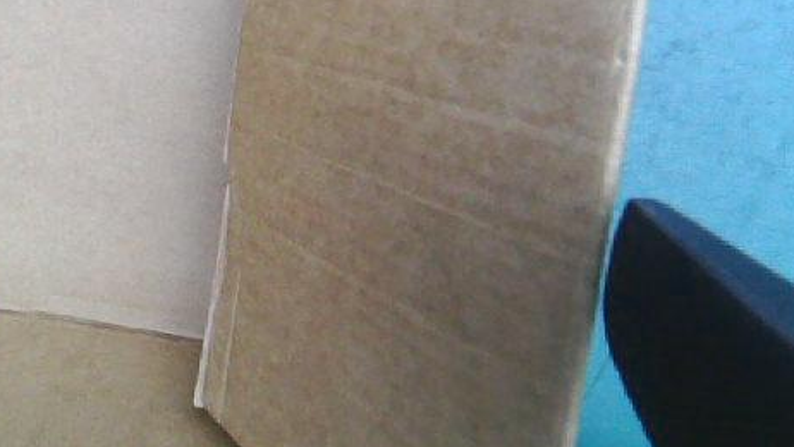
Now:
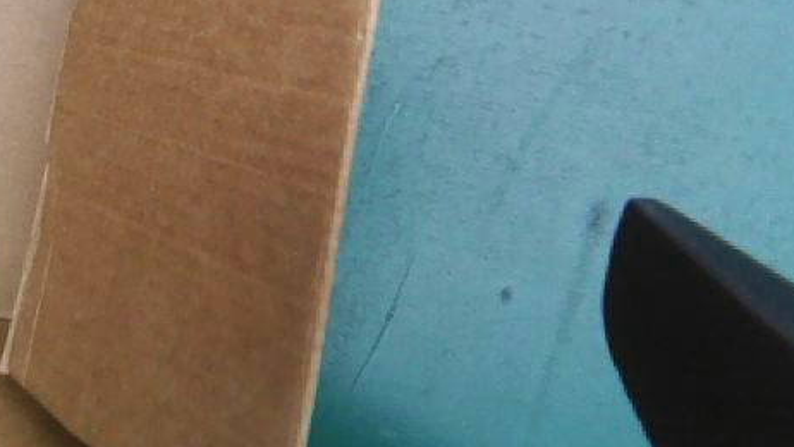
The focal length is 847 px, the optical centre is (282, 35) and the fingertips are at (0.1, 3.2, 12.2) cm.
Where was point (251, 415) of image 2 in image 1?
out of view
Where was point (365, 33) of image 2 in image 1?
[626, 57]
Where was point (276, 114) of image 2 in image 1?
[500, 155]
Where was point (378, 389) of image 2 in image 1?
[601, 425]
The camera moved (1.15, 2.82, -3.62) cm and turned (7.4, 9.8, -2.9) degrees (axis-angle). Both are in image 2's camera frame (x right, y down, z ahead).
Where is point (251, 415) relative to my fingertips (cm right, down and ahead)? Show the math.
Match in image 1: out of view, so can't triangulate
Depth ≈ 15.2 cm
Right of the camera = (x - centre x) × depth / focal length = (251 - 282) × 15.2 / 847 = -0.6 cm
Down from the camera = (y - centre y) × depth / focal length = (415 - 35) × 15.2 / 847 = 6.8 cm
Offset = (right, down, depth) - fingertips = (-0.6, 6.8, 15.2) - (0.1, 3.2, 12.2) = (-0.7, 3.6, 3.0) cm
If I closed now, would that point be between the fingertips? no
